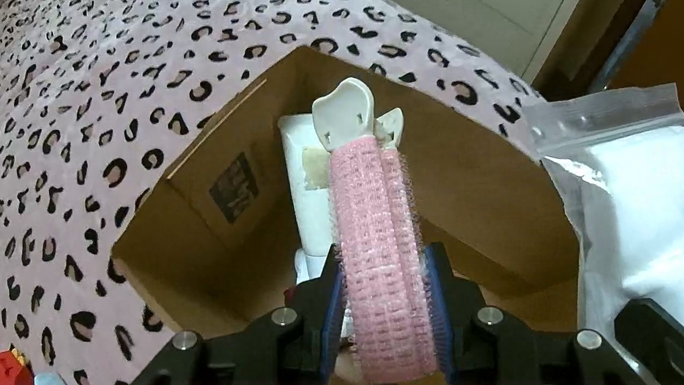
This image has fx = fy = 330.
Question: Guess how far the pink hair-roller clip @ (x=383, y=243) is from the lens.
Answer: About 0.097 m

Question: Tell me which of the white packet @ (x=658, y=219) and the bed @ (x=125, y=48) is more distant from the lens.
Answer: The bed

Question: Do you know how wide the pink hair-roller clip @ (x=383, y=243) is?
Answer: About 0.026 m

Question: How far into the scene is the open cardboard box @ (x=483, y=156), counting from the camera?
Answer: About 0.179 m

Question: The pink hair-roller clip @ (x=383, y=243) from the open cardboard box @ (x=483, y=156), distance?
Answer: About 0.102 m

